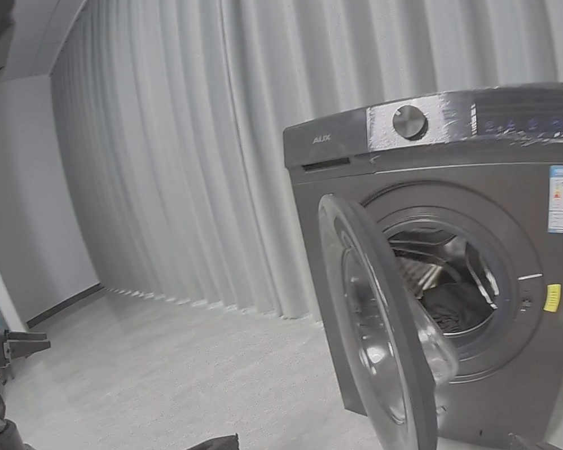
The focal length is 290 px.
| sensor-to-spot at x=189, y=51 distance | 1.55 meters |
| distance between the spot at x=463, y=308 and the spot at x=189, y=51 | 1.76 meters |
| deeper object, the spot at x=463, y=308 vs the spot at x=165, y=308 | The spot at x=165, y=308 |
